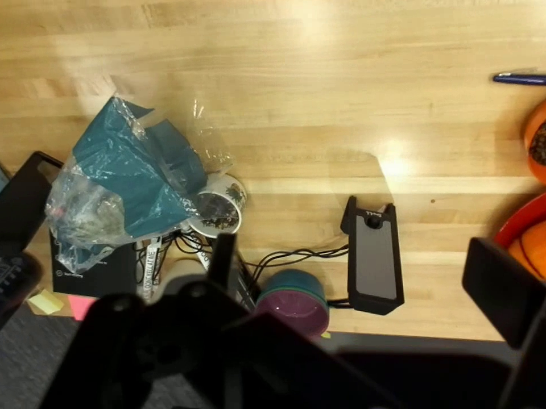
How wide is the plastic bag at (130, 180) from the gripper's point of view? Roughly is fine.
14 cm.
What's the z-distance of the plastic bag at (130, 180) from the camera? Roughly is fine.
46 cm.
